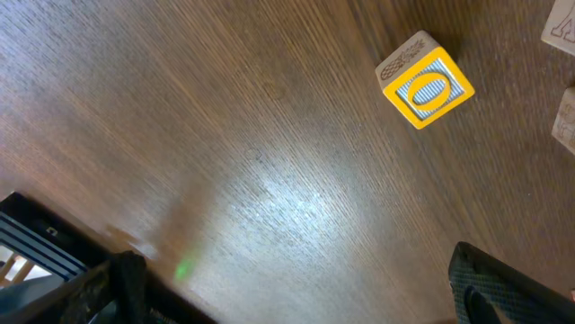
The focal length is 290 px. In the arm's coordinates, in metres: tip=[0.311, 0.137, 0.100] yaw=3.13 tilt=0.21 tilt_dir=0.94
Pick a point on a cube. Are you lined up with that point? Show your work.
Cube: pixel (558, 35)
Where the gripper would land: (308, 115)
Gap right in the picture ~ 0.112 m
Gap up in the picture ~ 0.054 m
Picture right, in the arm's axes = (cos(yaw), sin(yaw)) = (cos(3.13), sin(3.13)) = (-1.000, 0.012)
Picture up, in the arm's axes = (-sin(yaw), cos(yaw)) = (-0.012, -1.000)
Move = gap right * picture right + gap up * picture up = 0.112 * (-1.000, 0.012) + 0.054 * (-0.012, -1.000) = (-0.113, -0.053) m
New position = tip + move = (0.311, 0.137) + (-0.113, -0.053) = (0.198, 0.084) m
Distance to move = sqrt((-0.113)**2 + (-0.053)**2) = 0.125 m
Lined up (within 0.02 m)? 0.125 >= 0.02, so no
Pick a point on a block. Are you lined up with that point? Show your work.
Block: pixel (424, 84)
Where the gripper would land: (308, 115)
Gap right in the picture ~ 0.053 m
Gap up in the picture ~ 0.036 m
Picture right, in the arm's axes = (cos(yaw), sin(yaw)) = (cos(3.13), sin(3.13)) = (-1.000, 0.012)
Picture up, in the arm's axes = (-sin(yaw), cos(yaw)) = (-0.012, -1.000)
Move = gap right * picture right + gap up * picture up = 0.053 * (-1.000, 0.012) + 0.036 * (-0.012, -1.000) = (-0.053, -0.035) m
New position = tip + move = (0.311, 0.137) + (-0.053, -0.035) = (0.258, 0.102) m
Distance to move = sqrt((-0.053)**2 + (-0.035)**2) = 0.064 m
Lined up (within 0.02 m)? 0.064 >= 0.02, so no
